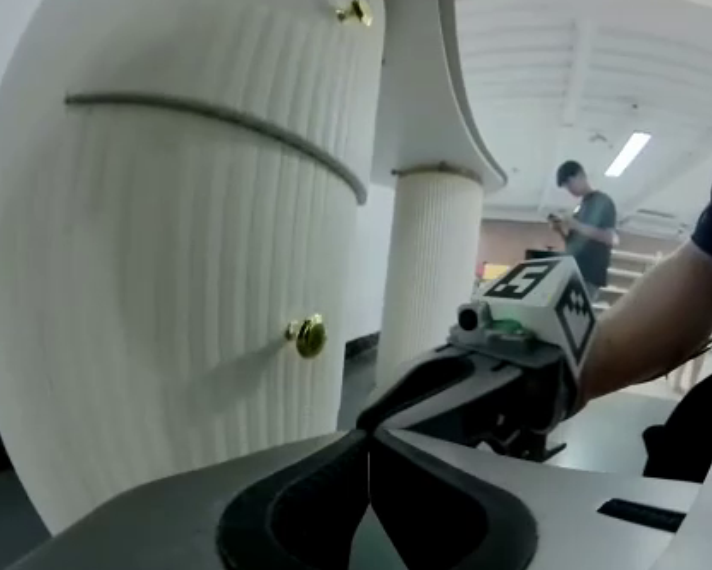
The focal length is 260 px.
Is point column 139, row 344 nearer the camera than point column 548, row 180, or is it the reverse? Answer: point column 139, row 344
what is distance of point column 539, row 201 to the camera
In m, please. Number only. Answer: 4.93
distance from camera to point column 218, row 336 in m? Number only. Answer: 0.12
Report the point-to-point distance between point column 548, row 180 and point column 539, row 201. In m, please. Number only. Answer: 1.10
